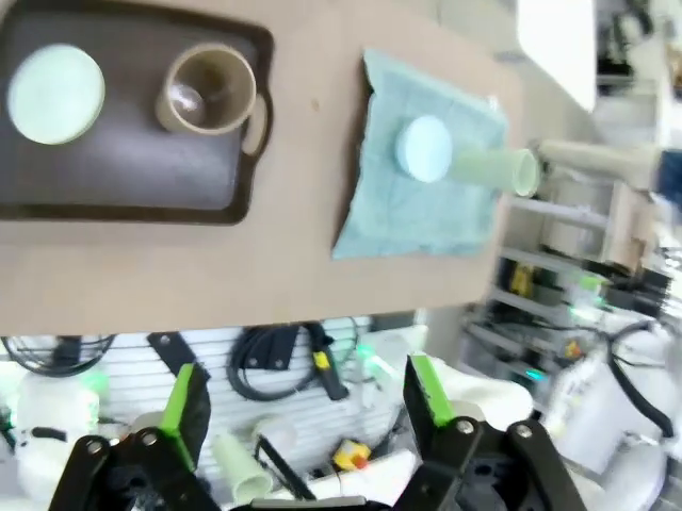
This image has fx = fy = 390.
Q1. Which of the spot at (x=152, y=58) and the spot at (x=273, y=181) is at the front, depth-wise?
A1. The spot at (x=152, y=58).

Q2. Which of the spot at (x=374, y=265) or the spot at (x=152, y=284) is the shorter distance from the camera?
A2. The spot at (x=152, y=284).

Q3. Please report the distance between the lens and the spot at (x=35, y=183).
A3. 36.8 centimeters.

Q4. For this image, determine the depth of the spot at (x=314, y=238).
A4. 62.8 centimeters.

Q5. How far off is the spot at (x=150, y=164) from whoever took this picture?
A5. 45.2 centimeters.

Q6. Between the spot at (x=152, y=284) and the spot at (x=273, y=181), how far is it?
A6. 23.0 centimeters.

